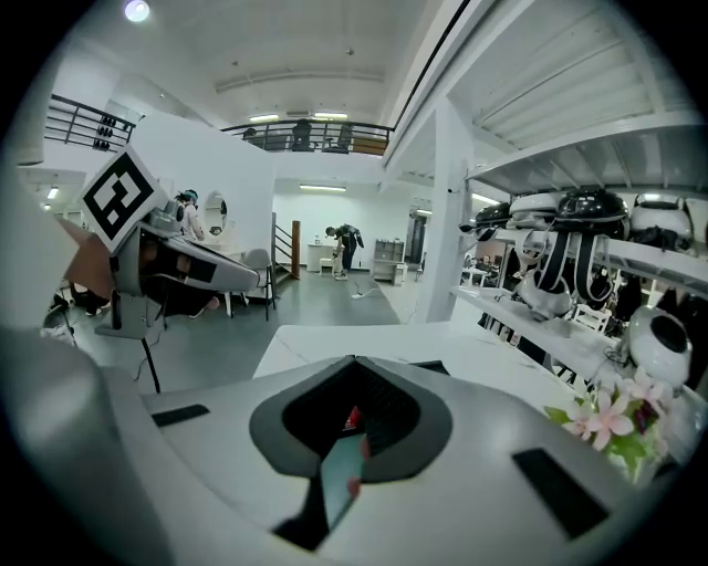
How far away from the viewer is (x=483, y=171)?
81.2 cm

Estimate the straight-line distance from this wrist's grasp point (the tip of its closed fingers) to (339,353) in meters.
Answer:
0.324

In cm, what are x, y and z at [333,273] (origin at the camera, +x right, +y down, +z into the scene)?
(-62.1, -8.0, 433.2)

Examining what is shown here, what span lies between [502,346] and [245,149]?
10.140 feet

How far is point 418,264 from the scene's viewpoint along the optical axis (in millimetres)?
5958

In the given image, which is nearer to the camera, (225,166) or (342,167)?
(225,166)

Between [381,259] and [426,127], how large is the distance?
3768 mm

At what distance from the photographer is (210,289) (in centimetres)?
13.0

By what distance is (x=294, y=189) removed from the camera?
4.343m

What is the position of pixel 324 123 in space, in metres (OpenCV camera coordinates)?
(-0.771, -3.623, 3.097)

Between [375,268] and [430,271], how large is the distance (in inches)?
147.15

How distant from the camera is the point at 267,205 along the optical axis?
2007mm

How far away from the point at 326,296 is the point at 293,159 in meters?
3.138

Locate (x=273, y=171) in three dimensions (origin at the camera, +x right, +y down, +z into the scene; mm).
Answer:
(-1144, -1437, 1940)

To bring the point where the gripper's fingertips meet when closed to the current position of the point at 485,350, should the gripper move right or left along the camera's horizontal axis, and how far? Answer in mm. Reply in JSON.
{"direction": "right", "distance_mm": 379}

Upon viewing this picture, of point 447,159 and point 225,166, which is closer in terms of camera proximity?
point 447,159

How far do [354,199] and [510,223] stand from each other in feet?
14.547

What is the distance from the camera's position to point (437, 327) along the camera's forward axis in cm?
53.9

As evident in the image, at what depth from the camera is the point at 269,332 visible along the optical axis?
1.654 metres

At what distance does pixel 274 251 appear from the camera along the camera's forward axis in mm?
2380

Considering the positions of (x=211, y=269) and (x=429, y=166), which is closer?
(x=211, y=269)

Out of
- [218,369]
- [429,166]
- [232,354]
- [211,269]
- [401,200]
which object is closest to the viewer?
[211,269]

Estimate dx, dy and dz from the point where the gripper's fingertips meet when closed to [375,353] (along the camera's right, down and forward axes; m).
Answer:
(0.053, 0.143, 0.298)

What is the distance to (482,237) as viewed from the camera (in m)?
0.827

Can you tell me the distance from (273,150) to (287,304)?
12.154 ft

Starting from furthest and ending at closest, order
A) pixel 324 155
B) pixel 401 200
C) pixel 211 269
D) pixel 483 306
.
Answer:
pixel 401 200 → pixel 324 155 → pixel 483 306 → pixel 211 269

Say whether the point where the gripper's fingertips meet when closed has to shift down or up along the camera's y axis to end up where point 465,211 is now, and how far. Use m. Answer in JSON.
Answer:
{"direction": "up", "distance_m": 0.536}
